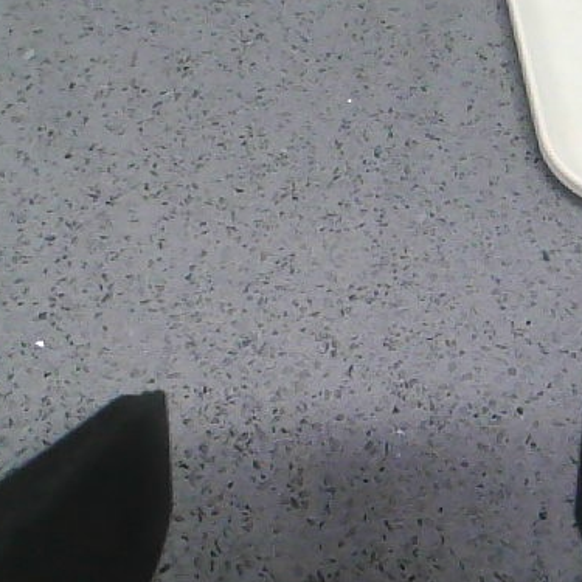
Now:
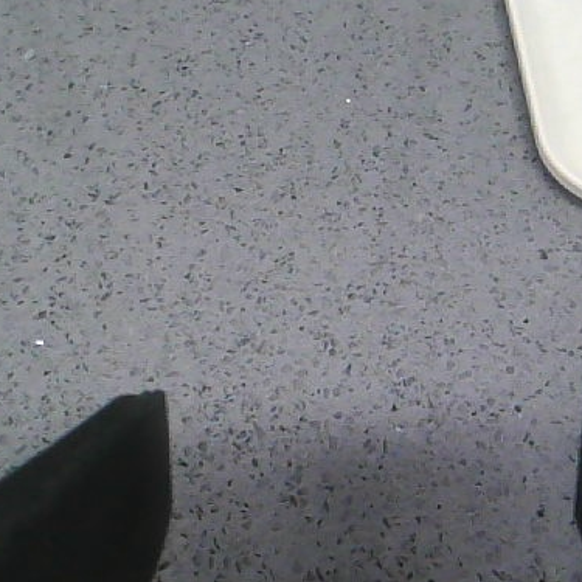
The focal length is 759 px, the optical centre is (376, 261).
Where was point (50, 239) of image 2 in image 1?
[51, 240]
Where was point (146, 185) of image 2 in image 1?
[147, 186]
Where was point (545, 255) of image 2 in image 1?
[547, 256]
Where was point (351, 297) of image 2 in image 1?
[352, 298]
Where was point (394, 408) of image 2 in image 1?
[396, 410]
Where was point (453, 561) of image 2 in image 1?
[456, 564]
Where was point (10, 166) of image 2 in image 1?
[10, 167]
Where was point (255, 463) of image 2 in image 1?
[256, 465]
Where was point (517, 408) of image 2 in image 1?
[519, 410]
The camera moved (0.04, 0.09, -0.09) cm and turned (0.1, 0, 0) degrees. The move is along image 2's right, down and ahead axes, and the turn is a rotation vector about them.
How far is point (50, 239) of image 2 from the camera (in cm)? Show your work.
Match in image 1: (51, 240)
Lens distortion: small
Without the rotation = (51, 240) rotated by (-0.1, 0, 0) degrees = (51, 241)
Disparity in y = 241 - 239 = 2 px, too small to triangulate
Depth ≈ 26.5 cm
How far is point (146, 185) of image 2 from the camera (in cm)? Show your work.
Match in image 1: (147, 186)
Lens distortion: small
Without the rotation = (147, 186) rotated by (-0.1, 0, 0) degrees = (147, 187)
Disparity in y = 187 - 185 = 2 px, too small to triangulate
Depth ≈ 27.8 cm
